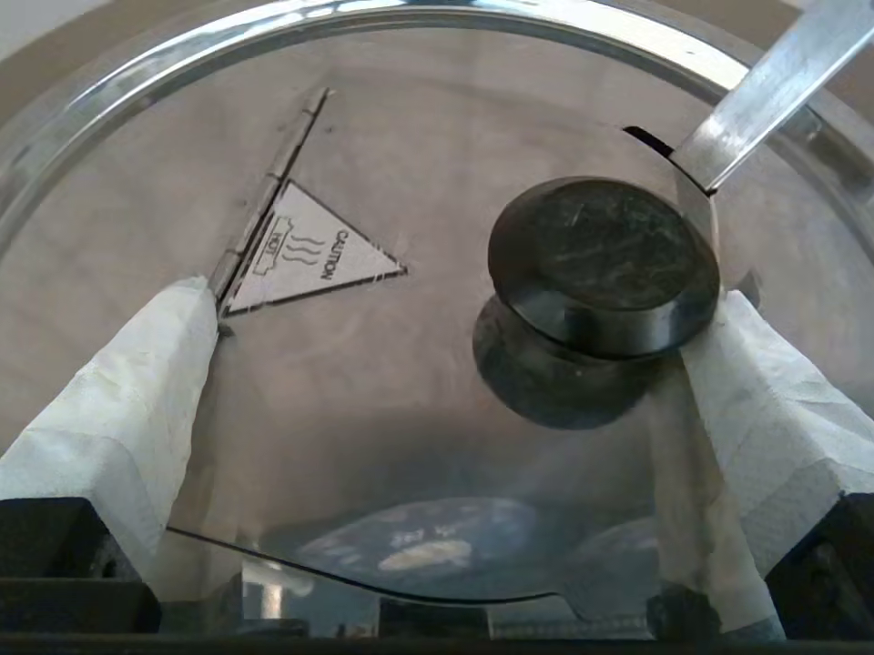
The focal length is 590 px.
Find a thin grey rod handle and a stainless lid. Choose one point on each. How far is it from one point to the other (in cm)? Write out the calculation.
Thin grey rod handle: at (772, 85), depth: about 14.5 cm
Stainless lid: at (398, 164), depth: about 16.8 cm
Offset in the image plane: about 9.3 cm
Depth offset = 16.8 - 14.5 = 2.3 cm
Total distance = sqrt(offset in the image plane^2 + depth offset^2) = sqrt(9.3^2 + 2.3^2) = 9.6 cm
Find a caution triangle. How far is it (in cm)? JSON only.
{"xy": [311, 250], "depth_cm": 15.3}
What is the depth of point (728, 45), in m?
0.184
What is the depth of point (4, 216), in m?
0.154
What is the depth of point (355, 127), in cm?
17.5
